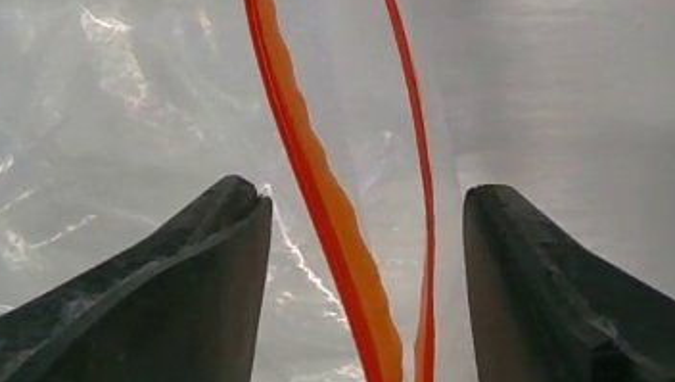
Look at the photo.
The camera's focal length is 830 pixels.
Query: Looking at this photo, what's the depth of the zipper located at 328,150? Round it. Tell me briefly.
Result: 28 centimeters.
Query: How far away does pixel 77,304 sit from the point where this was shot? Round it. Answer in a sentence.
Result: That's 9 centimeters.
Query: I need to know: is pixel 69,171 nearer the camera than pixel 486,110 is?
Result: Nope
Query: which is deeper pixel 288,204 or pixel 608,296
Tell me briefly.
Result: Pixel 288,204, by depth.
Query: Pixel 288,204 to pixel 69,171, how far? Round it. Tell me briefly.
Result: 9 centimeters
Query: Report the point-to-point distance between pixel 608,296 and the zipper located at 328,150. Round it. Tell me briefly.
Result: About 19 centimeters.
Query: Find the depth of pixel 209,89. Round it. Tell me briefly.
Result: Around 29 centimeters.
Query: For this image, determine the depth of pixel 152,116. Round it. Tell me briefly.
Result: About 30 centimeters.
